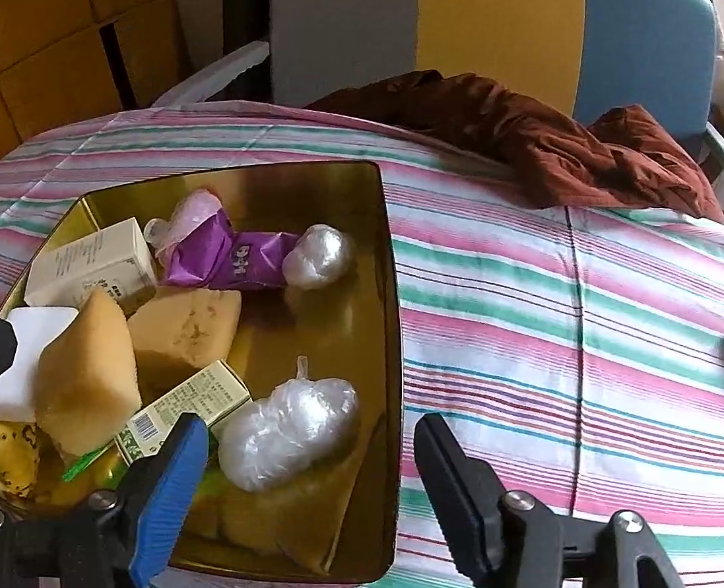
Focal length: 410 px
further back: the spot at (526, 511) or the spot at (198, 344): the spot at (198, 344)
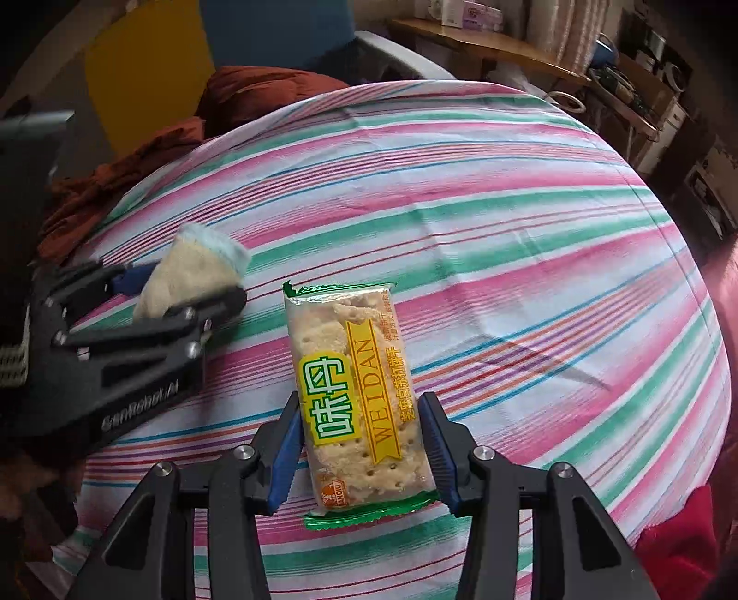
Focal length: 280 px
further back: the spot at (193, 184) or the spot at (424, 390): the spot at (193, 184)
